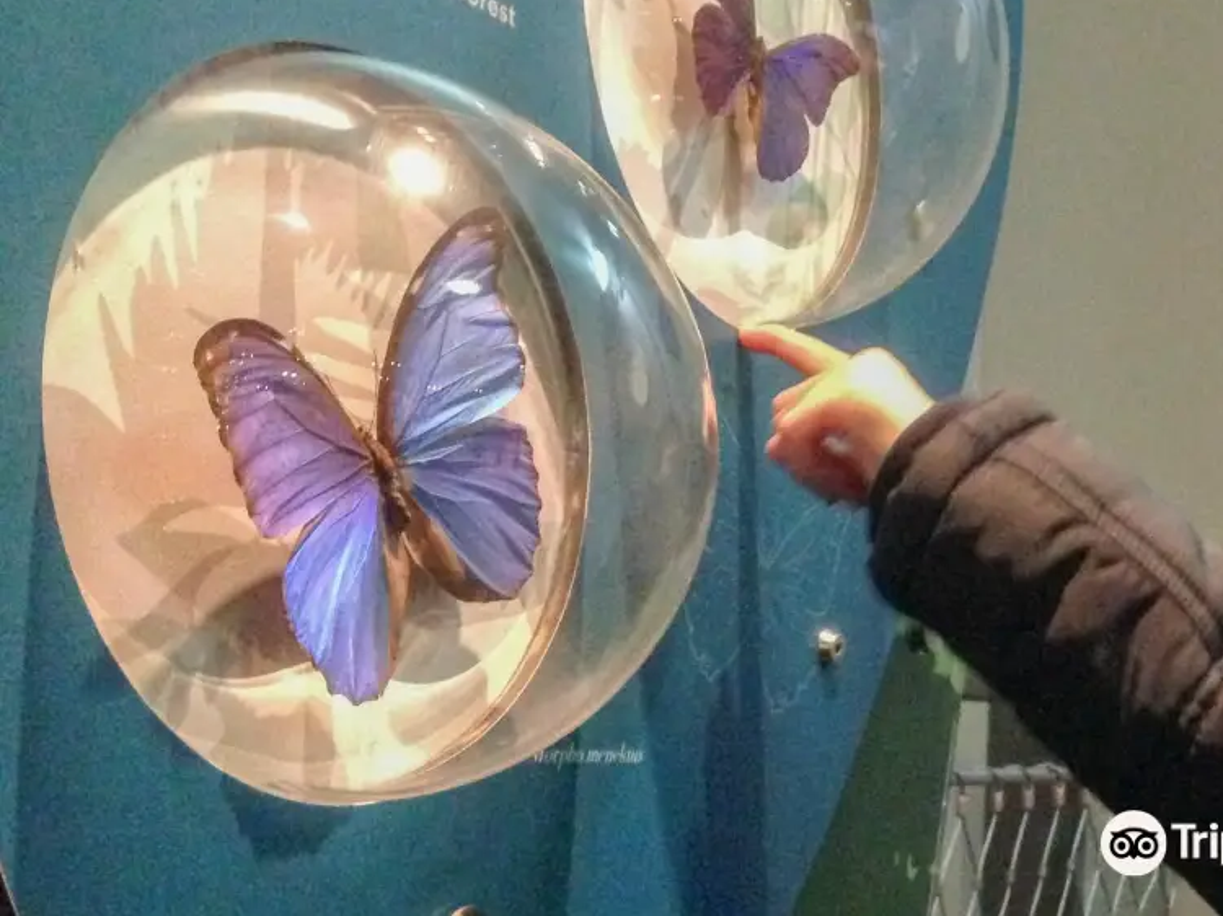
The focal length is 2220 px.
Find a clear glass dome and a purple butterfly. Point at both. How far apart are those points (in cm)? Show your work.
Clear glass dome: at (336, 286), depth ≈ 64.9 cm
Purple butterfly: at (395, 465), depth ≈ 62.4 cm
Difference across the image ≈ 5.6 cm
Depth difference = 64.9 - 62.4 = 2.5 cm
Distance = √(difference across the image² + depth difference²) = √(5.6² + 2.5²) = 6.1 cm
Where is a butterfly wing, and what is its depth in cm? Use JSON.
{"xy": [463, 416], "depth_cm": 63.6}
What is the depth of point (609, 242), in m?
0.70
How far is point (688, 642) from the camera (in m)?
0.87
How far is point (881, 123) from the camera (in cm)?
91.6
